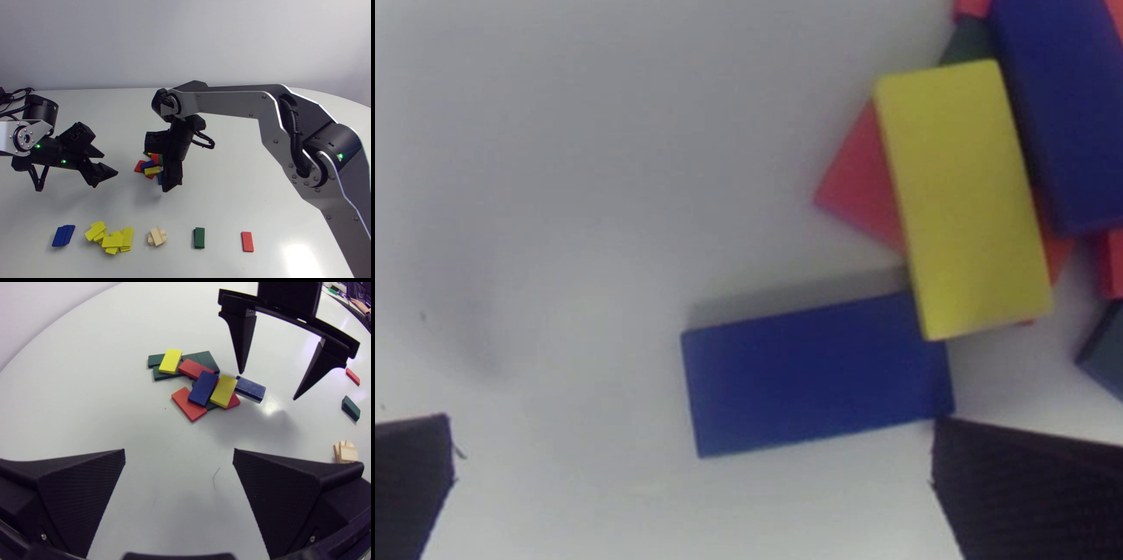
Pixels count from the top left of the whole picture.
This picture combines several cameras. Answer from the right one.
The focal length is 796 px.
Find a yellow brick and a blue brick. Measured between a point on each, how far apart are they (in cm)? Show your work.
Yellow brick: at (961, 198), depth: about 11.8 cm
Blue brick: at (818, 366), depth: about 12.3 cm
Offset in the image plane: about 3.4 cm
Depth offset = 12.3 - 11.8 = 0.5 cm
Total distance = sqrt(offset in the image plane^2 + depth offset^2) = sqrt(3.4^2 + 0.5^2) = 3.4 cm
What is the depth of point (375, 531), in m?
0.085
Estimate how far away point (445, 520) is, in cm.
13.2
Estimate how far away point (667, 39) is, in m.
0.139
